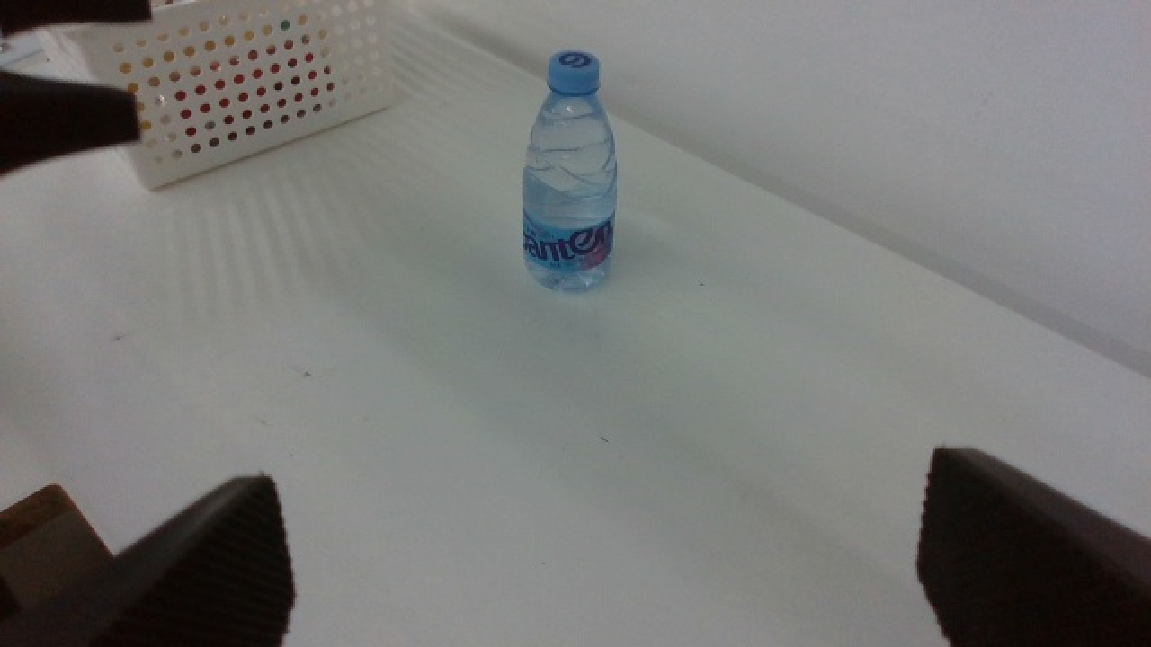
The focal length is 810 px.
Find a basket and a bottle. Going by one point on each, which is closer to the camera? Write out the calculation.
Basket: at (249, 72), depth ≈ 65.2 cm
Bottle: at (569, 168), depth ≈ 51.6 cm
Compare the depths: 51.6 < 65.2
Answer: bottle
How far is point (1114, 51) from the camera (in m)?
0.517
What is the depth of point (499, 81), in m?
0.796
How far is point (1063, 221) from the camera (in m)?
0.593
